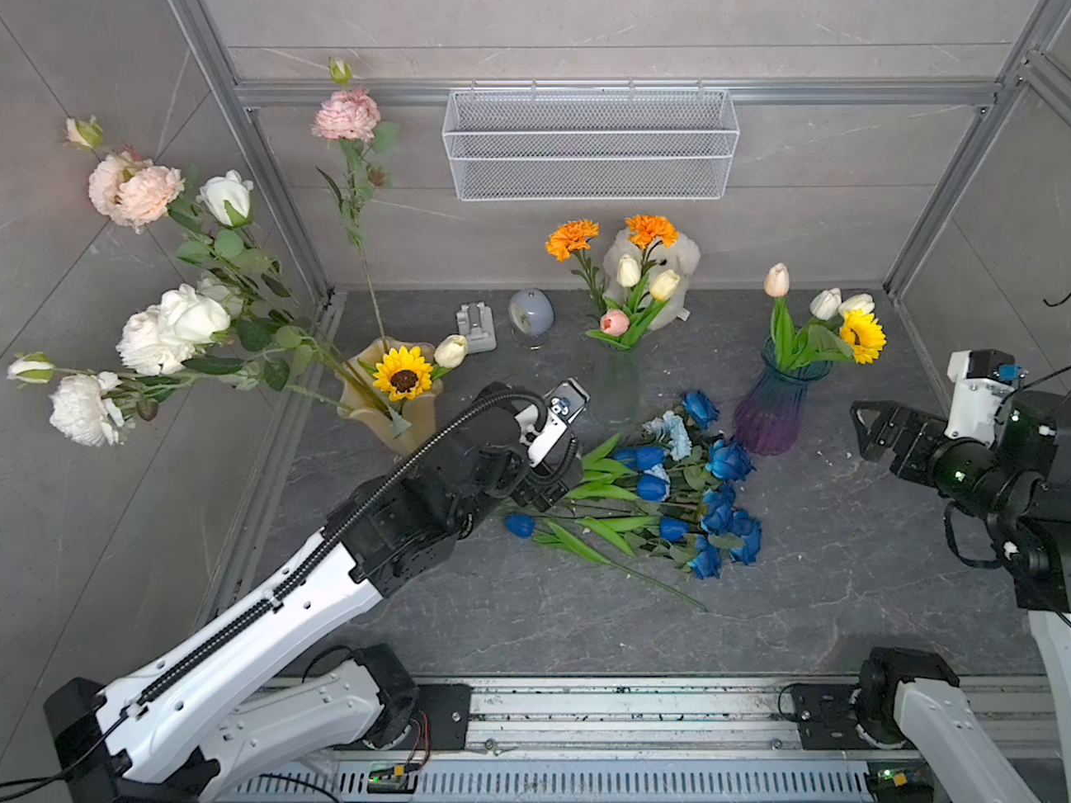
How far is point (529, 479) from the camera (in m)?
0.624
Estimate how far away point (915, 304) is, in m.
1.252
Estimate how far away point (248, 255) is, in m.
0.733
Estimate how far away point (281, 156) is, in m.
1.039
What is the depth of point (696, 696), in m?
0.774
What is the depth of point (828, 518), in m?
0.925
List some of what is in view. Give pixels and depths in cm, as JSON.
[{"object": "peach rose pair top", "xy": [130, 189], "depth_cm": 62.5}, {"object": "small white rose", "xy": [80, 407], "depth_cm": 52.6}, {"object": "small yellow sunflower", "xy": [403, 375], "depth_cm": 77.8}, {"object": "white rose tall stem", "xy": [227, 195], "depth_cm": 70.1}, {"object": "pink rose", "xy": [346, 115], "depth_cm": 74.8}]
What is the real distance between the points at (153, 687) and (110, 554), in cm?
42.4
